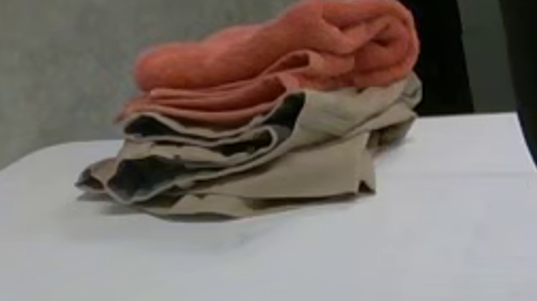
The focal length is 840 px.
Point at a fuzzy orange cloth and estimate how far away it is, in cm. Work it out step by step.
Location: (223, 77)
Edge pixels: (146, 91), (412, 25)
Span in the image = √((412 − 146)² + (91 − 25)²) = 274 px
Real span ≈ 22.9 cm
Depth = focal length × real span ÷ span in the image = 840 × 22.9 ÷ 274 = 70.2 cm
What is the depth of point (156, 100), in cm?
70.3
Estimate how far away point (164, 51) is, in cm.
73.3
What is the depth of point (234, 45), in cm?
67.7
